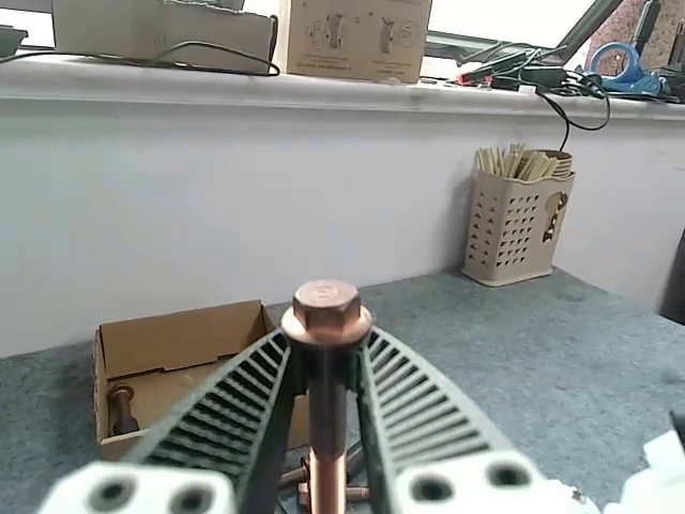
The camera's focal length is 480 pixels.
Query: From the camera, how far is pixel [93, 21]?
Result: 39.0 cm
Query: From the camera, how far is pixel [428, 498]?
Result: 7.4 cm
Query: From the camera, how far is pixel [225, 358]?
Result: 48.3 cm
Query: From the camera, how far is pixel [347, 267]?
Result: 64.2 cm
